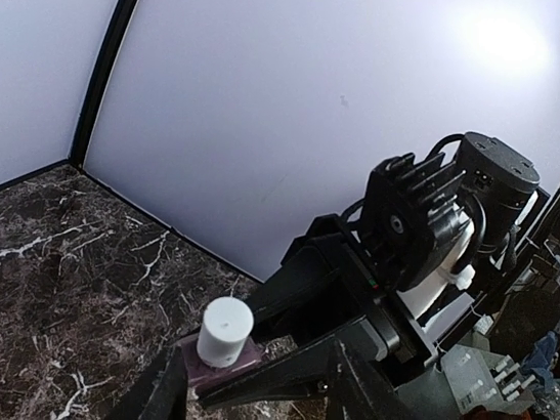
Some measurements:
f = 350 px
Operator: For a straight-on approach to the white cylindrical cap seen at 227,327, what lateral and vertical repositioning does the gripper need first?
Robot: left by 0.9 cm, up by 0.2 cm
Operator: How far forward is the white cylindrical cap seen at 227,327, measured from the fingertips along where the gripper points?
Robot: 1.2 cm
